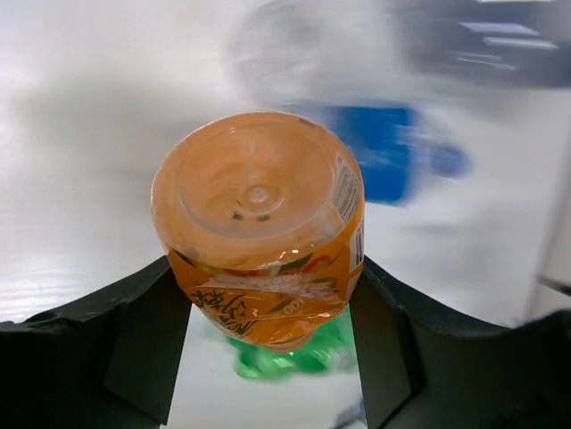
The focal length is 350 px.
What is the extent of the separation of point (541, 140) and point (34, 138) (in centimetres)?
56.8

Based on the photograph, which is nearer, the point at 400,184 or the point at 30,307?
the point at 30,307

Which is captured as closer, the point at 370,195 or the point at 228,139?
the point at 228,139

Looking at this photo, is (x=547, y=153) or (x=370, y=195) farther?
(x=547, y=153)

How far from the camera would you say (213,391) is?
0.28 m

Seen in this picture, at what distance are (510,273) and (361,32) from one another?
0.44m

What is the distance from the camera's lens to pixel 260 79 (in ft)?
0.78

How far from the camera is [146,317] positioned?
0.10 m

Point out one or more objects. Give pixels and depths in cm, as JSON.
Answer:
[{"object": "orange bottle", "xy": [259, 205], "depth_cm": 9.8}]

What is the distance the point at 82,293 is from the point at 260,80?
177 millimetres

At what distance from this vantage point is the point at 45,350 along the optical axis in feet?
0.18

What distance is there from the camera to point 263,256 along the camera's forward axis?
0.295 feet

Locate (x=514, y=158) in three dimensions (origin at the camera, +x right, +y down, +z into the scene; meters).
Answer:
(0.296, -0.076, 0.449)

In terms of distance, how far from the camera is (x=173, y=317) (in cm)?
11.7

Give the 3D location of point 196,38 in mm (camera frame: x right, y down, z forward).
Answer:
(-54, -108, 210)

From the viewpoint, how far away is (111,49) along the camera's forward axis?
0.19 meters

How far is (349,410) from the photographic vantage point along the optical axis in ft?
1.28

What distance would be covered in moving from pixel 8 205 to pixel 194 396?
18.8 cm
